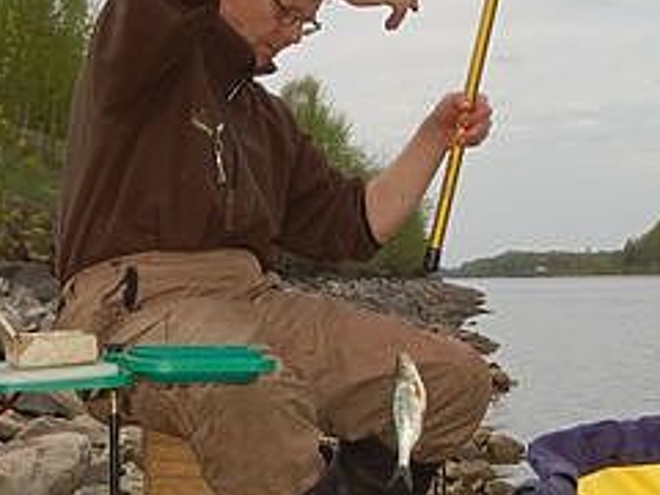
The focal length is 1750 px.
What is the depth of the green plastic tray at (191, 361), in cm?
319.3
